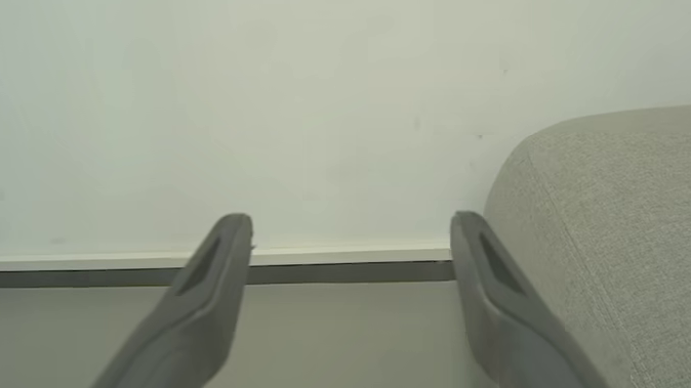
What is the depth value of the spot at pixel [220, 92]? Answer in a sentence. The camera is separated from the spot at pixel [220, 92] by 674 millimeters.
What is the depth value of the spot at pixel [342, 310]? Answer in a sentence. The camera is separated from the spot at pixel [342, 310] by 761 millimeters.
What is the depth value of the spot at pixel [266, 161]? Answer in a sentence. The camera is separated from the spot at pixel [266, 161] by 714 millimeters.
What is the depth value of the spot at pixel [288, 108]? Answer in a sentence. The camera is separated from the spot at pixel [288, 108] by 672 millimeters.
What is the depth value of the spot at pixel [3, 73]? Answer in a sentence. The camera is separated from the spot at pixel [3, 73] by 697 millimeters.
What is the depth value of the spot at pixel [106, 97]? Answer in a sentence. The camera is separated from the spot at pixel [106, 97] by 697 millimeters.
